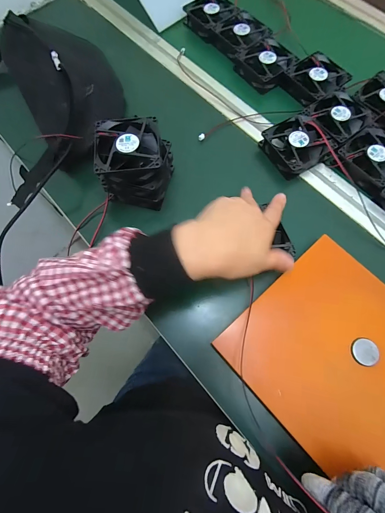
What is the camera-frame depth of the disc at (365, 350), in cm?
28.1
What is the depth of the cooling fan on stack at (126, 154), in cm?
32.5
